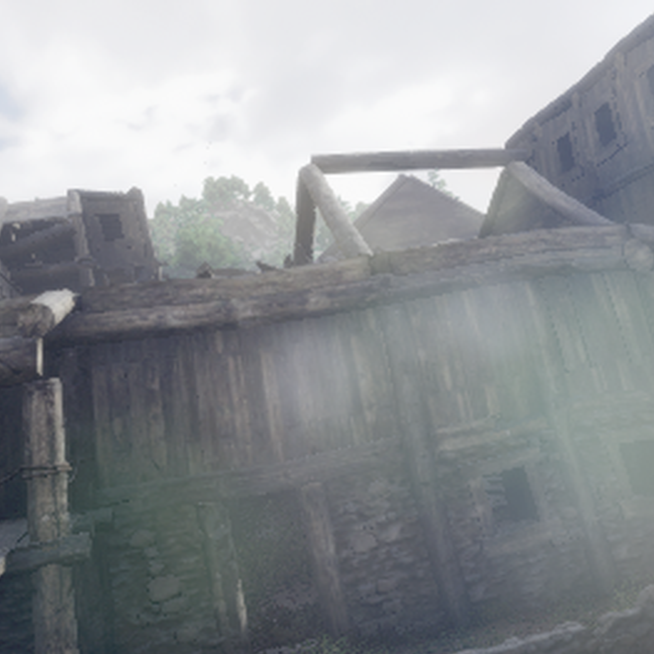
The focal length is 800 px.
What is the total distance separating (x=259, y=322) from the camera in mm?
12378

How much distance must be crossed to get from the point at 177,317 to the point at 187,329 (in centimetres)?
24

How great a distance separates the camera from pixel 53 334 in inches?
465

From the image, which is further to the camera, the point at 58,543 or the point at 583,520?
the point at 583,520

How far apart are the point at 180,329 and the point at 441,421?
4232 mm

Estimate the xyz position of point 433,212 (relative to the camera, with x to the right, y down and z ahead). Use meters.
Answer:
(4.64, -4.89, 32.95)

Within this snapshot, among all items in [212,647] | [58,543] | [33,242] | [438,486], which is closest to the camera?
[58,543]

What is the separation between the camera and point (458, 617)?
12.0 m

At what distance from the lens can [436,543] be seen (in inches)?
476

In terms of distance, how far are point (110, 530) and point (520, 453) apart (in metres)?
6.16

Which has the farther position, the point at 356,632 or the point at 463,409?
the point at 463,409

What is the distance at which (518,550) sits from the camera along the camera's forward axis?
40.3ft

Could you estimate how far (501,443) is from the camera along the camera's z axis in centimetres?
1265

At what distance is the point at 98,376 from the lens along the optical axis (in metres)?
11.9

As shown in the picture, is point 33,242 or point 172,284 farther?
point 33,242

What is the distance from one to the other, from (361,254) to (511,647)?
6652mm

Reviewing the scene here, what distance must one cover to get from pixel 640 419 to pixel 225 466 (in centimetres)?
681

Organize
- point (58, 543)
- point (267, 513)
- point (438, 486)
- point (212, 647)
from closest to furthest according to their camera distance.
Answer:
point (58, 543)
point (212, 647)
point (438, 486)
point (267, 513)

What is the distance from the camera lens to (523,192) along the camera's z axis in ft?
57.4

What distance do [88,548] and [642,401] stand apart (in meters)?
8.79

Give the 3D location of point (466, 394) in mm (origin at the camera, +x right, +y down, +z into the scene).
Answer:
(2287, 1045, 12656)

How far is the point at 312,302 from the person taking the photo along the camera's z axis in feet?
40.9

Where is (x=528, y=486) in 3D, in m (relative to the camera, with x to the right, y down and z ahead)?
(3.26, 2.51, 12.58)
